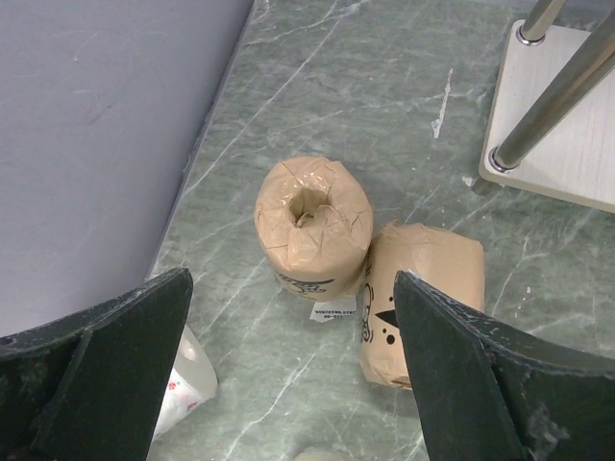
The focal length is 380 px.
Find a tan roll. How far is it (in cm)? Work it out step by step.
Location: (312, 213)
Opposite edges: (254, 212), (369, 241)
Size in the image = √((369 − 254)² + (241 − 212)²) = 119 px
Physical size ≈ 10.2 cm
Depth = focal length × physical size ÷ size in the image = 380 × 10.2 ÷ 119 = 32.6 cm
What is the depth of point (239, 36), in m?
0.518
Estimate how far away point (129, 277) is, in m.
0.415
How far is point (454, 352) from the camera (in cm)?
9.4
